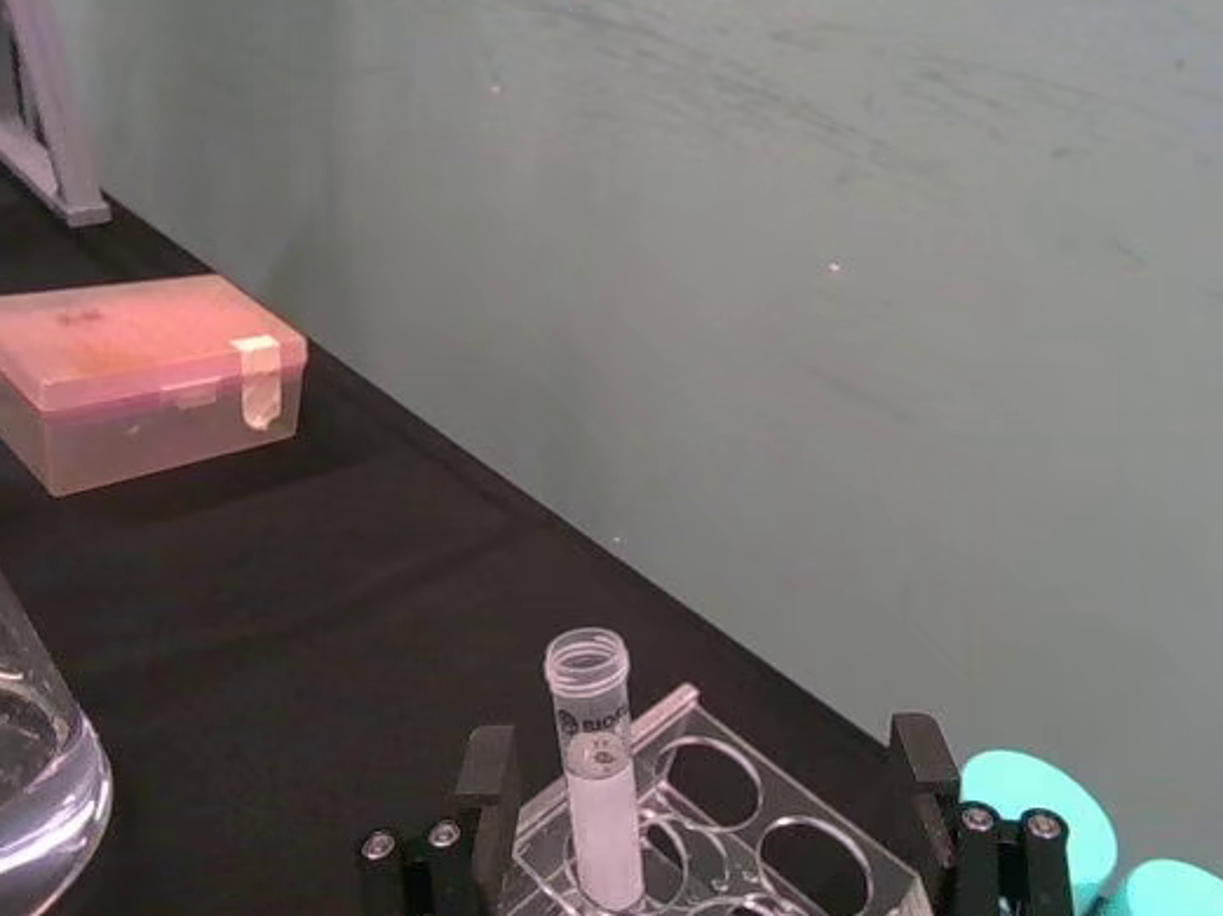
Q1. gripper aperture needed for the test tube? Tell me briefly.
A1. Maybe 16 millimetres.

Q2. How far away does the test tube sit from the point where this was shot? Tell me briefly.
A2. I'd estimate 205 millimetres.

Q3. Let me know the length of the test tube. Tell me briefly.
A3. Probably 68 millimetres.

